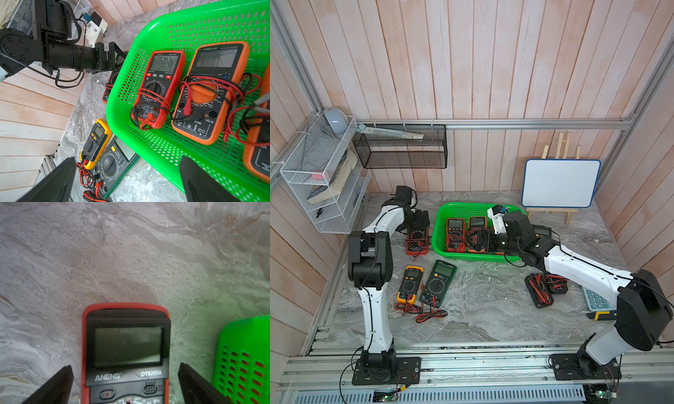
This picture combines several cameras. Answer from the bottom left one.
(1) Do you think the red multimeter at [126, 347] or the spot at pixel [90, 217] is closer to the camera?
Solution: red multimeter at [126, 347]
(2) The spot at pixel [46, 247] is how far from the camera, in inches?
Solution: 4.6
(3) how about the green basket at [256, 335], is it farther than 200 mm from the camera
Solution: Nope
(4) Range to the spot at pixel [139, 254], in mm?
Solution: 141
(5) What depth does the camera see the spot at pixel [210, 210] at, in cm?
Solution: 16.3
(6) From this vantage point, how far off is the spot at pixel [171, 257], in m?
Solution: 0.150
